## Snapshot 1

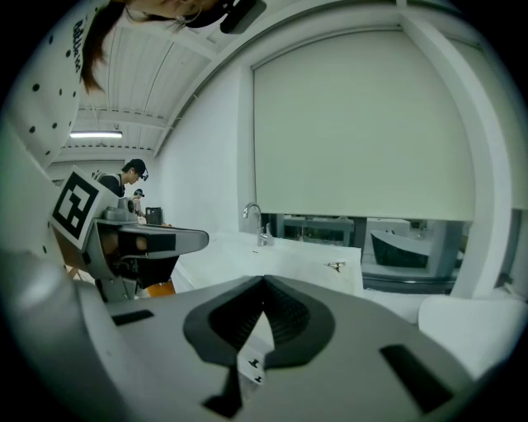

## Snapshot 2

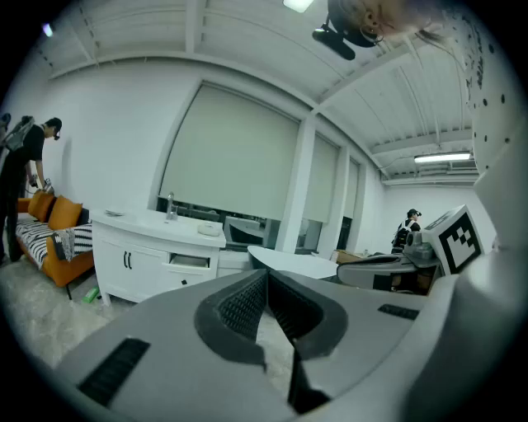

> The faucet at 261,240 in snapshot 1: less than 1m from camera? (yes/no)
Yes
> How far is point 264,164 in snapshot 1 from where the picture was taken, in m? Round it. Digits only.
0.9
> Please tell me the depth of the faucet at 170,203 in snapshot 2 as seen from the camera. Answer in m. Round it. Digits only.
1.0
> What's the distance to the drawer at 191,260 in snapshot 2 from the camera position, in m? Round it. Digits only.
0.8
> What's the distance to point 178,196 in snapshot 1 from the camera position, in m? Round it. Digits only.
1.7
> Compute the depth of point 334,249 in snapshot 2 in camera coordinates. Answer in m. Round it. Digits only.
2.0
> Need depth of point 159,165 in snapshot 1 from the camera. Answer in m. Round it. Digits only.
2.7
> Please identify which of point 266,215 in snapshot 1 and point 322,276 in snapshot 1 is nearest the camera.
point 322,276 in snapshot 1
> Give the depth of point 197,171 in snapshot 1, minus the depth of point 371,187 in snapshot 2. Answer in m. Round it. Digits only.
-1.2
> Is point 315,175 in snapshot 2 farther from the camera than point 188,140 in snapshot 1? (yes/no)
Yes
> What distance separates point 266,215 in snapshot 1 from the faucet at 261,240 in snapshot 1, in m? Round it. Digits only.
0.5
